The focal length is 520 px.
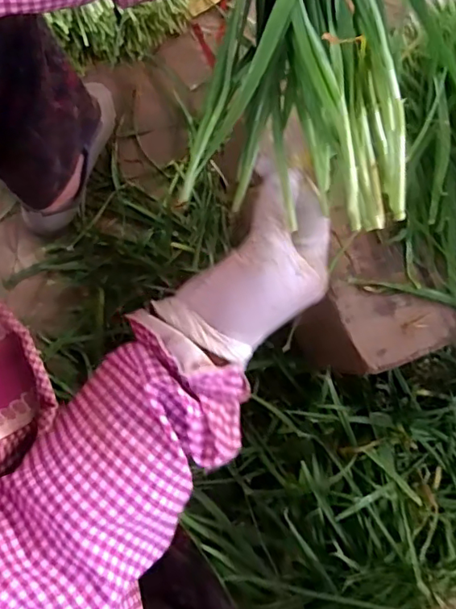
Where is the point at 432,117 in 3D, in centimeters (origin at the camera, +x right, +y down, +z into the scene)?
(18.8, -18.4, 48.2)

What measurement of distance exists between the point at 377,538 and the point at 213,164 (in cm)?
47.2

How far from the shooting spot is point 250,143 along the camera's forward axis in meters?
0.295

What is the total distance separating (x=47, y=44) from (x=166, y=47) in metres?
0.351

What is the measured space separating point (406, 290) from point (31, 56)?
1.308 feet

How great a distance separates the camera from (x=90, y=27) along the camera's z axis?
2.015 ft

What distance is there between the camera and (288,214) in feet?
0.969

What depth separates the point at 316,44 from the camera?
0.805 feet

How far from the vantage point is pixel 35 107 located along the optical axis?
40.1cm

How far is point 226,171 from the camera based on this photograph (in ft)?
2.336

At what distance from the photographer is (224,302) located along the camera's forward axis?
0.295 metres

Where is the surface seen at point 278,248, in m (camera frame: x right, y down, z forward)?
(0.025, -0.037, 0.294)

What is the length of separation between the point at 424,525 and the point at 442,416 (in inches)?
6.24

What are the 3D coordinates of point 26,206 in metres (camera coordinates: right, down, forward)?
(-0.256, -0.131, 0.616)

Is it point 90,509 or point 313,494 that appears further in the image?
point 313,494

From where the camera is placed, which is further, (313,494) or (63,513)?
(313,494)

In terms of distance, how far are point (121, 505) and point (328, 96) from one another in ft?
0.770

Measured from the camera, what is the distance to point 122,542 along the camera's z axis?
300 millimetres

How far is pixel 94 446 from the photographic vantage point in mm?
302

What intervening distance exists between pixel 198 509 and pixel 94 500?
36.5cm
